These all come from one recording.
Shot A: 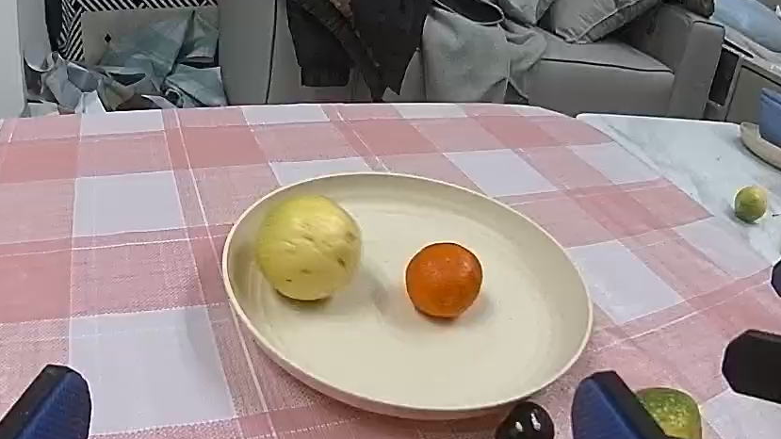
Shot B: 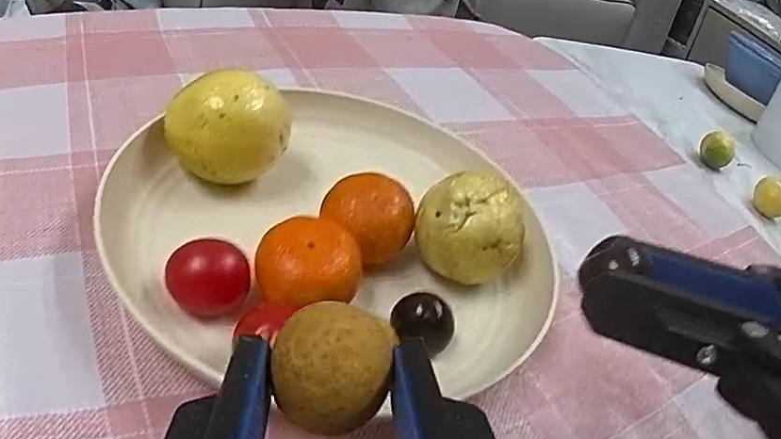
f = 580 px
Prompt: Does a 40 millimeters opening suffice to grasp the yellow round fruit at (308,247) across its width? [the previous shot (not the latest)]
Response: No

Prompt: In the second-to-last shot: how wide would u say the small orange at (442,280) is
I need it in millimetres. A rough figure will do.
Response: 39 millimeters

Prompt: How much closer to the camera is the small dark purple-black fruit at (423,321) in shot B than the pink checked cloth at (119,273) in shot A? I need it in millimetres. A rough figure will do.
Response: 98 millimeters

